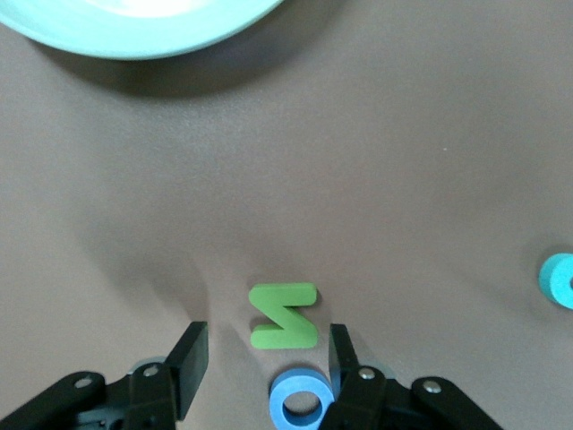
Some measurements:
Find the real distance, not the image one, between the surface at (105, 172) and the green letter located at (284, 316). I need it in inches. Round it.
4 in.
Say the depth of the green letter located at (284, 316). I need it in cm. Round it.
16 cm.
